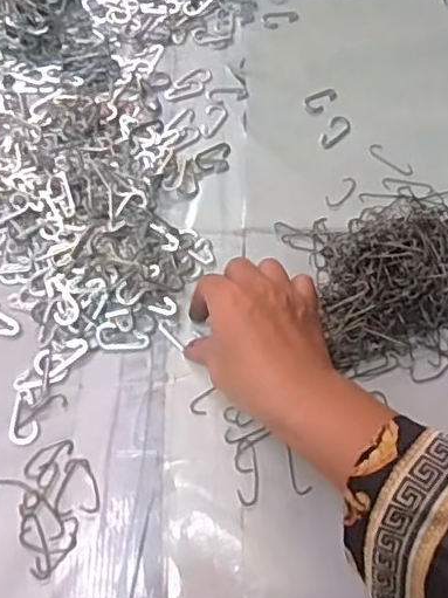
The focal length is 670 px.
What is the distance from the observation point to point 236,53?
59.8 cm

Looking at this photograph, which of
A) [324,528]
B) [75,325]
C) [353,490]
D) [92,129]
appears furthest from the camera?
[92,129]

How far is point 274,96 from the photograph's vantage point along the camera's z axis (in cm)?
57.5

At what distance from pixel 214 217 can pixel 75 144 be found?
0.410 ft

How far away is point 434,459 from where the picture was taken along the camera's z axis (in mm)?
342

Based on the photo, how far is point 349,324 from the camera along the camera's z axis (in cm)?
46.6

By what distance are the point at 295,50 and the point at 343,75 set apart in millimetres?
52

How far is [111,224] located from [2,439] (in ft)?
0.53

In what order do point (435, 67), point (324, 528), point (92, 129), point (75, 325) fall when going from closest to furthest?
point (324, 528) → point (75, 325) → point (92, 129) → point (435, 67)

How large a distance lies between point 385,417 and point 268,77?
0.35 meters

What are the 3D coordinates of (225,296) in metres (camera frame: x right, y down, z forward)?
(0.001, -0.002, 0.402)

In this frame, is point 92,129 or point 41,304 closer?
point 41,304

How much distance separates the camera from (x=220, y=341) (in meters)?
0.40

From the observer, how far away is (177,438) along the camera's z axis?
441 mm

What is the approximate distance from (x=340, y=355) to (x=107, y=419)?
0.16m

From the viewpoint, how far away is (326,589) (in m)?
0.41

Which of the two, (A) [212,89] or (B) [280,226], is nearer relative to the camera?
(B) [280,226]

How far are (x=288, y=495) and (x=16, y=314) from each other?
220 millimetres

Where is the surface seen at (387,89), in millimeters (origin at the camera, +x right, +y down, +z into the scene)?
(150, -191, 585)

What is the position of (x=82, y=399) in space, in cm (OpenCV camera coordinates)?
(-9.2, 6.4, 45.1)

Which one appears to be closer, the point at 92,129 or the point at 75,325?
the point at 75,325

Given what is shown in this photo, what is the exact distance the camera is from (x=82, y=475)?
430mm

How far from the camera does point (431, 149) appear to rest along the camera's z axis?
1.823 feet
